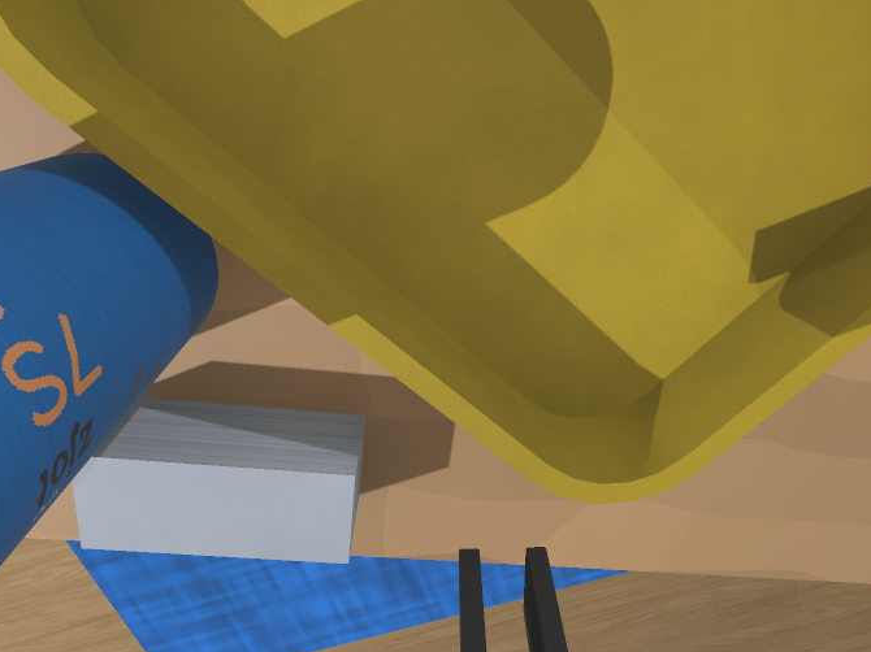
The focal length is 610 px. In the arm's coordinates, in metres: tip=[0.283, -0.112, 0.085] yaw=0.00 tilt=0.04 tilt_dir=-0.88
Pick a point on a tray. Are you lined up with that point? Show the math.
Tray: pixel (525, 169)
Going straight down, the gripper lands at: (480, 423)
Offset right in the image ~ 0.016 m
Offset up in the image ~ 0.065 m
Image right, in the arm's axes = (cos(yaw), sin(yaw)) = (cos(0.00), sin(0.00)) = (1.000, 0.000)
Image up, in the arm's axes = (-sin(yaw), cos(yaw)) = (0.000, 1.000)
Move = offset right * image right + offset up * image up = 0.016 * (1.000, 0.000) + 0.065 * (0.000, 1.000) = (0.016, 0.065) m
Goal = tip + move = (0.283, -0.112) + (0.016, 0.065) = (0.299, -0.047) m
Length of the move = sqrt(0.016**2 + 0.065**2) = 0.067 m
Lined up (within 0.02 m)? 0.067 >= 0.02, so no
